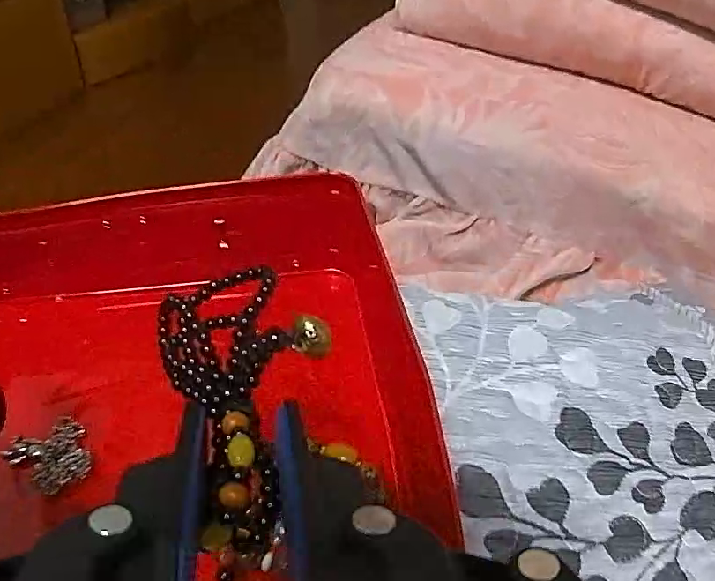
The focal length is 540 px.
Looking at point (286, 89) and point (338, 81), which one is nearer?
point (338, 81)

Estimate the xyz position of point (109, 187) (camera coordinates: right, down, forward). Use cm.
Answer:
(-58.6, -25.2, 118.7)

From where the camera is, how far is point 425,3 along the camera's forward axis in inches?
27.67

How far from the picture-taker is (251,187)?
10.34 inches

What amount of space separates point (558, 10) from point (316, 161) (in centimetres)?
39.6

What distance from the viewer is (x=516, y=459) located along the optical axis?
231 millimetres

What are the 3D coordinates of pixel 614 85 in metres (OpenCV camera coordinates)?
(0.377, -0.280, 0.671)

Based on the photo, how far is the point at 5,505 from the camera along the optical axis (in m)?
0.19

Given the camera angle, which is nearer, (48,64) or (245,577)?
(245,577)

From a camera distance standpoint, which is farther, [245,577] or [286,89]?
[286,89]

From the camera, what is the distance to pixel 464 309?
11.65 inches

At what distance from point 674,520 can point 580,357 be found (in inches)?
3.99

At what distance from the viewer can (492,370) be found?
26.7 centimetres

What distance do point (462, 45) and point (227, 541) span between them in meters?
0.77

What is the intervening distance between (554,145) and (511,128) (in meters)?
0.05

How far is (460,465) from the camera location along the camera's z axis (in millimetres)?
228

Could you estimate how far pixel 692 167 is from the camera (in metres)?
0.56

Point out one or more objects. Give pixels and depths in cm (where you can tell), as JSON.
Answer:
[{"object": "grey leaf-patterned cloth", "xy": [618, 414], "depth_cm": 24.9}, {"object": "dark bead necklace", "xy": [217, 326]}, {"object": "silver chain", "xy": [55, 455]}]
